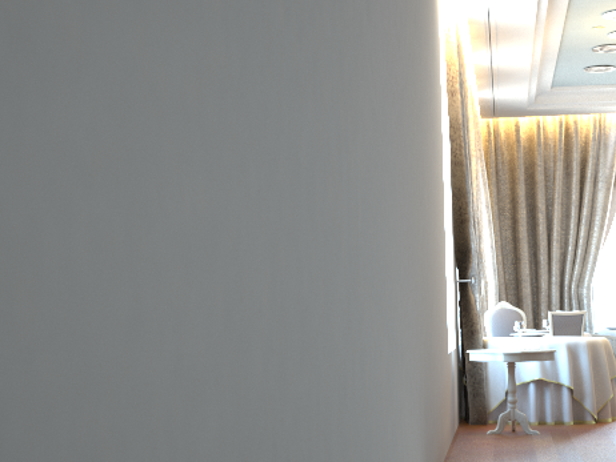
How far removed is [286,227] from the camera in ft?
9.11

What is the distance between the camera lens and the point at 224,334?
214 centimetres

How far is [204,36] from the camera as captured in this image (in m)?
2.05

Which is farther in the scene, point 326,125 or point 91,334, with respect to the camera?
point 326,125

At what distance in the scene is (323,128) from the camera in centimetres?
340

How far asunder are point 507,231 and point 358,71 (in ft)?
46.6

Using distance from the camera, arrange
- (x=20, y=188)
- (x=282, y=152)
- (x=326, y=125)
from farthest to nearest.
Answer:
1. (x=326, y=125)
2. (x=282, y=152)
3. (x=20, y=188)

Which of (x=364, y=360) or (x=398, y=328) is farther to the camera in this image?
(x=398, y=328)

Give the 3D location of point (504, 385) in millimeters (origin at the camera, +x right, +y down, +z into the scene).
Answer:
(1975, 1550, 11966)

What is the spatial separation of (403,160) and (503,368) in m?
6.25

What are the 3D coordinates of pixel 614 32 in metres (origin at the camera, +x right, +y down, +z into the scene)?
(3.53, -2.29, 13.59)

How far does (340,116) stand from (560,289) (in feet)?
47.9

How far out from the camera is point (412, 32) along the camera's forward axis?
7.13 m

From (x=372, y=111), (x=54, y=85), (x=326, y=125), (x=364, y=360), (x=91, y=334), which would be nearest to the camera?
(x=54, y=85)

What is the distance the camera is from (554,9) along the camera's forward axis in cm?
1235

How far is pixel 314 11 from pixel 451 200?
868 cm

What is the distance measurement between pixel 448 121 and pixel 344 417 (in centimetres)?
843

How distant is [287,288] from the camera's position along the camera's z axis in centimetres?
277

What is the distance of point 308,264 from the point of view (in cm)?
308

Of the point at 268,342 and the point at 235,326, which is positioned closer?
the point at 235,326

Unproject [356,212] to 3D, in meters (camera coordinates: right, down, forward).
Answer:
(0.17, -0.07, 4.13)

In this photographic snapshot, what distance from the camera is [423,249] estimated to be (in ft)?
24.6

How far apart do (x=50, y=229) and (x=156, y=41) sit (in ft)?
1.70
